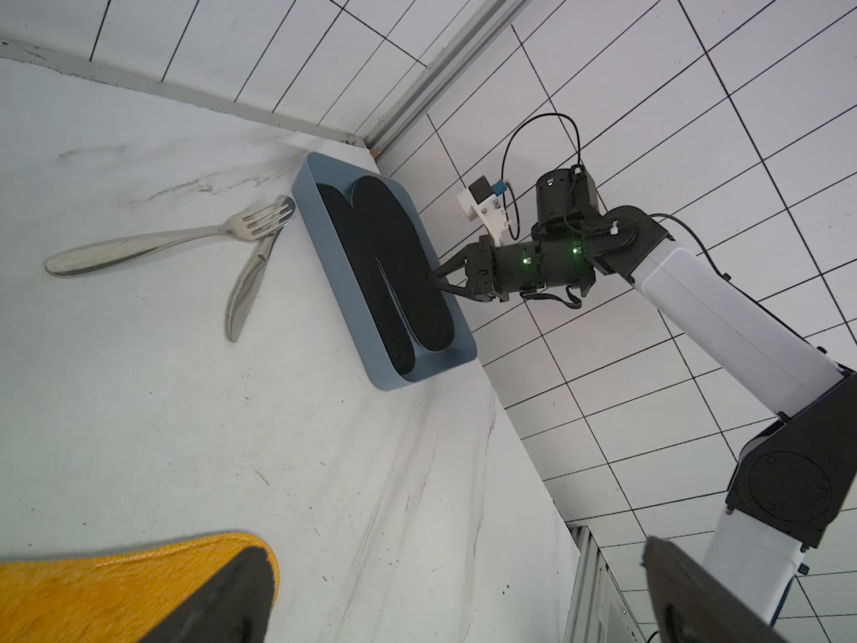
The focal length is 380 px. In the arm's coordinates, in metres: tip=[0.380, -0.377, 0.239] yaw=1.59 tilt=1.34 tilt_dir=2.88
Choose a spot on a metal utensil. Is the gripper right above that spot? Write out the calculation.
Metal utensil: pixel (249, 225)
Spot straight below the gripper: (134, 641)
Error right in the picture ≈ -0.051 m, after correcting for the viewing angle (in raw pixels, the point is right of the landing spot)
Error up in the picture ≈ 0.296 m
Picture right, in the arm's axes = (cos(yaw), sin(yaw)) = (cos(1.59), sin(1.59)) = (-0.019, 1.000)
Picture up, in the arm's axes = (-sin(yaw), cos(yaw)) = (-1.000, -0.019)
Move = error right × picture right + error up × picture up = -0.051 × (-0.019, 1.000) + 0.296 × (-1.000, -0.019) = (-0.295, -0.057) m
New position = tip + move = (0.380, -0.377) + (-0.295, -0.057) = (0.085, -0.434) m
Distance to move = √((-0.295)² + (-0.057)²) = 0.300 m
Lined up (within 0.02 m)? 0.300 ≥ 0.02, so no
